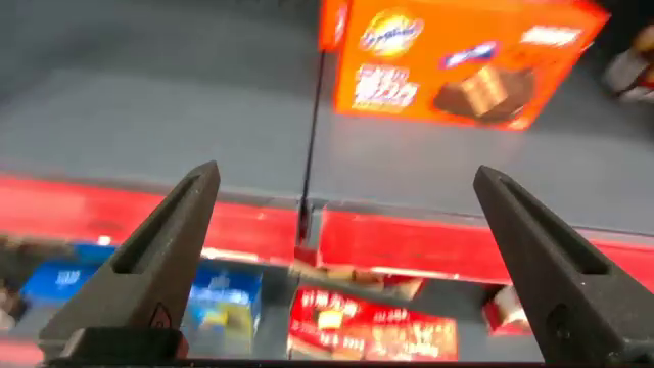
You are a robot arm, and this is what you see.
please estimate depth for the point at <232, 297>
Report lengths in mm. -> 434 mm
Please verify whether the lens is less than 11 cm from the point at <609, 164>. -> nope
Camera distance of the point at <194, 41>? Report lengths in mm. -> 324 mm
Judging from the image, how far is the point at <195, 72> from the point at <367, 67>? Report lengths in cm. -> 15.1 cm
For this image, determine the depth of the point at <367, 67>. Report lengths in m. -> 0.239 m
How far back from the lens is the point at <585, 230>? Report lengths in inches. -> 8.6 in
